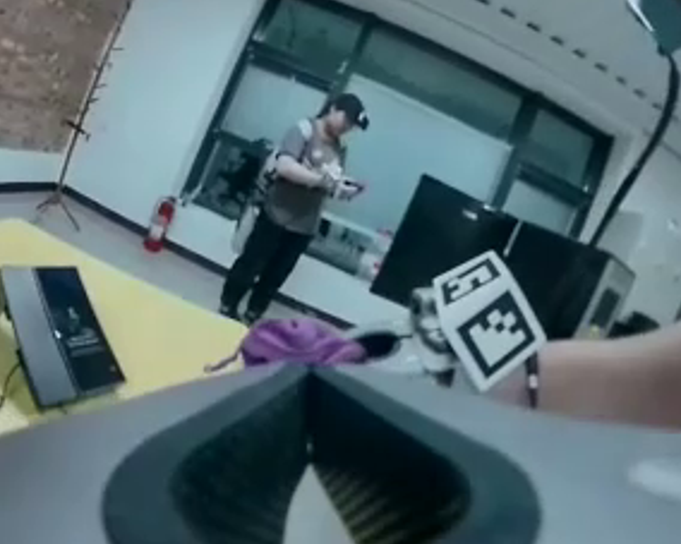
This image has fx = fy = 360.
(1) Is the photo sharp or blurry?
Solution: The photo is somewhat blurry, with soft edges and little fine detail.
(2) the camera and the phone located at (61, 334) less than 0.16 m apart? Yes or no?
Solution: no
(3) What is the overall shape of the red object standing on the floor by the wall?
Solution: An upright cylinder
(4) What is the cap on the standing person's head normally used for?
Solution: It is worn to cover the head and shade the eyes.
